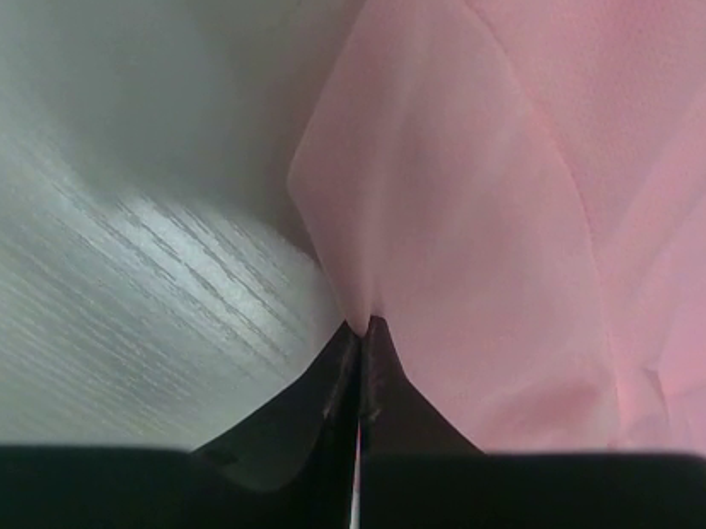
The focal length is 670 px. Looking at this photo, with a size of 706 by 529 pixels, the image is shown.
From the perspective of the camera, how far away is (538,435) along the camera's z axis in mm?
211

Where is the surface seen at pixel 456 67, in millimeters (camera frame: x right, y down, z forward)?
(20, -38, 129)

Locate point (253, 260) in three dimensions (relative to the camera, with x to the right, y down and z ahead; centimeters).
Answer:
(-2.1, -0.1, 14.5)

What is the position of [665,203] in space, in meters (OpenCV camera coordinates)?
(0.081, -0.016, 0.169)

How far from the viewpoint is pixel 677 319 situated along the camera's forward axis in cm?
20.4

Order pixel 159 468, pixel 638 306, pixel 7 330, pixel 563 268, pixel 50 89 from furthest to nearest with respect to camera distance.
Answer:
pixel 638 306 → pixel 563 268 → pixel 7 330 → pixel 50 89 → pixel 159 468

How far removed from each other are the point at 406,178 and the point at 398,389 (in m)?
0.056

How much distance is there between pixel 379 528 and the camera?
3.2 cm

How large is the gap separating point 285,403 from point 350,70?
0.063m

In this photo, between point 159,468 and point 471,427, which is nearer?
point 159,468

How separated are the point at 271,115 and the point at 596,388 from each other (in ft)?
0.460

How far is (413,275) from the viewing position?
0.525ft

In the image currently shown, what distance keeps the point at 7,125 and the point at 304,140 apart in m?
0.051

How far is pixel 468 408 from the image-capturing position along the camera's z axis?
194 millimetres

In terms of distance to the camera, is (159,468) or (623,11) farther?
(623,11)

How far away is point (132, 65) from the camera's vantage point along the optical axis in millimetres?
112

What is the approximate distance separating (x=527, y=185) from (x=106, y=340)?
0.328ft

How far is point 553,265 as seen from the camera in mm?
170

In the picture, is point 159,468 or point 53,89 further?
point 53,89

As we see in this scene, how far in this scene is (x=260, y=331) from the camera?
0.523 ft

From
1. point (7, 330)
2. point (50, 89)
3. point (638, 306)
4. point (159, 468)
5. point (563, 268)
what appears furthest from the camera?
point (638, 306)

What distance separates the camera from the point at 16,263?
0.130 meters

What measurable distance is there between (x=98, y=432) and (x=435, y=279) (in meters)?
0.090
